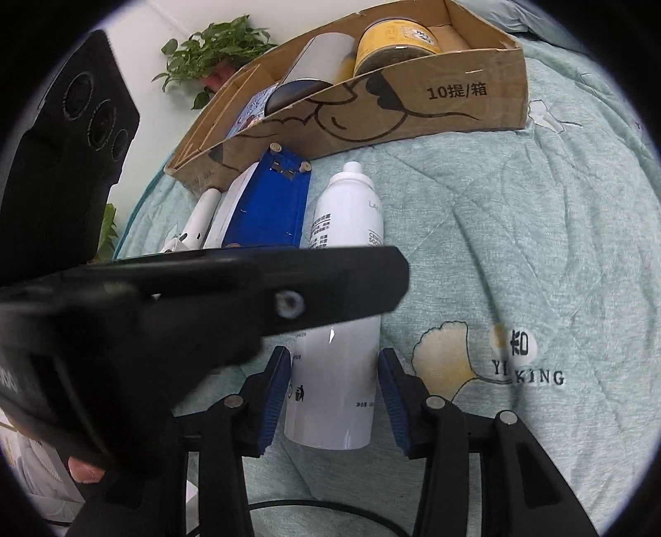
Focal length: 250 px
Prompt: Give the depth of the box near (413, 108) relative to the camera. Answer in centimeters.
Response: 14 cm

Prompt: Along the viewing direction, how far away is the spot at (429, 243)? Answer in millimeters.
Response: 140 mm

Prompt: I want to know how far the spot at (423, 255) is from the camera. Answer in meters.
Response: 0.14 m

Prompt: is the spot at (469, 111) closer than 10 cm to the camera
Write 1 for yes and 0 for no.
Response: 0

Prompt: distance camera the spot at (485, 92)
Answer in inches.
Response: 4 in

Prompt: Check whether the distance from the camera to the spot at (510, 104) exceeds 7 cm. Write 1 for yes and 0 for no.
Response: 1

